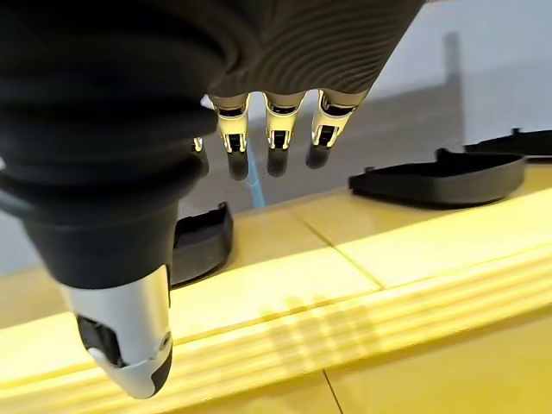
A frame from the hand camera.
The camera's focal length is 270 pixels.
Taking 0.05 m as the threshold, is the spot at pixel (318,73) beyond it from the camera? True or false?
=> true
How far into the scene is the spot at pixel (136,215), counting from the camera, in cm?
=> Somewhere near 5.7 cm.
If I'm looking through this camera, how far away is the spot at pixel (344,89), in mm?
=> I'd estimate 96 mm.
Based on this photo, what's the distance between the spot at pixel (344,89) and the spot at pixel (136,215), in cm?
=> Somewhere around 8.1 cm.
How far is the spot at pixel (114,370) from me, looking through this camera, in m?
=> It's about 0.076 m away.
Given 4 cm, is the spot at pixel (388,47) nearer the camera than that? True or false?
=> false
